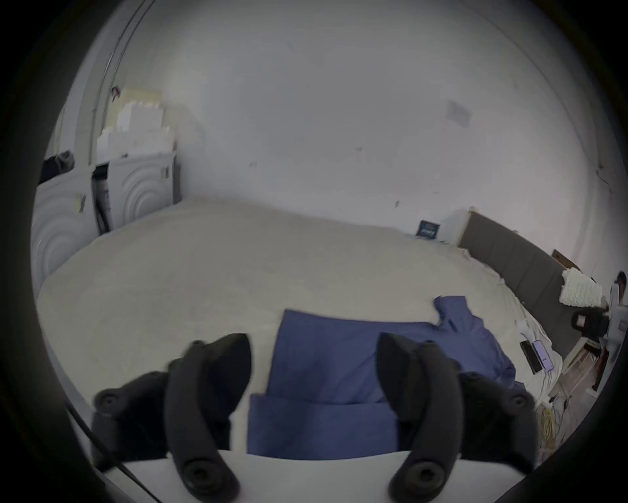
The surface at (330, 242) is it farther from camera than the surface at (277, 143)? Reply YES or NO.
Answer: NO
How far is the surface at (386, 153) from where the picture was taken, in millimetres?
Answer: 1006 millimetres
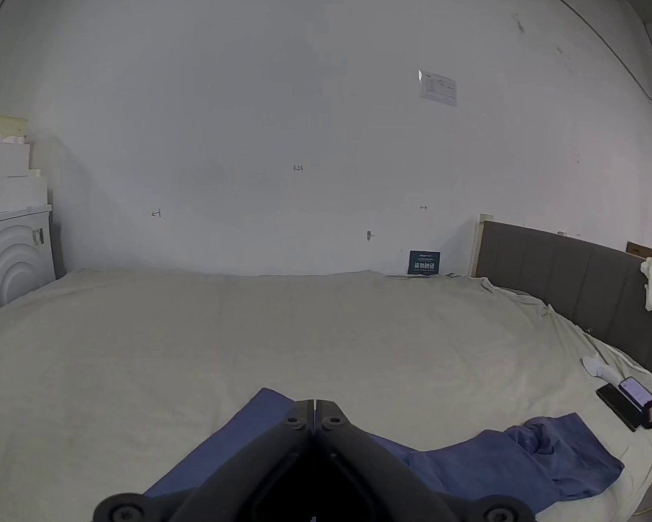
The surface at (411, 291) is it farther from camera than the surface at (158, 433)? Reply YES or NO.
Answer: YES
How far is the surface at (346, 56) from where the picture was taken, in millimetres?
Answer: 1062 millimetres
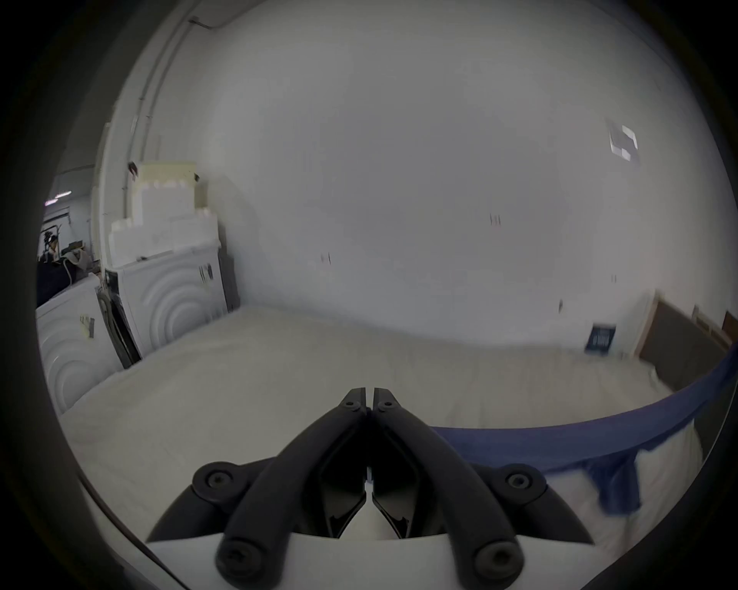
The surface at (302, 370) is it farther from camera than the surface at (399, 178)? Reply YES or NO.
Answer: NO
How far is the surface at (300, 267) from where the picture was taken, in millimetres?
Answer: 955 millimetres
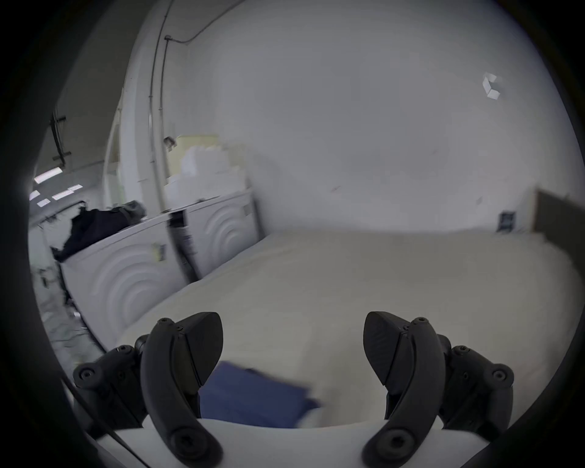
The surface at (320, 136) is it farther from camera than the surface at (304, 369)? Reply YES or NO.
Answer: YES
How far is the surface at (262, 167) from where the picture was taken, in millimetres?
Answer: 1245 millimetres
